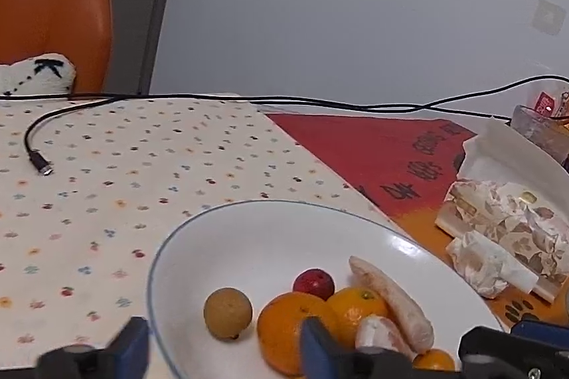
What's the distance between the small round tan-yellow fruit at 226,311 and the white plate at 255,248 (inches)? ~2.6 inches
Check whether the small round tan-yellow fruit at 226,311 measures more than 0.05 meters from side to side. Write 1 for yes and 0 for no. 0
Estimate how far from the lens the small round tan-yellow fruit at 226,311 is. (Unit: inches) I'd say 9.6 inches.
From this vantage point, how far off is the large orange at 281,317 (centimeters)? Depth: 23.1 centimeters.
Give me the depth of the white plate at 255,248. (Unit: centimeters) The depth is 30.3 centimeters.
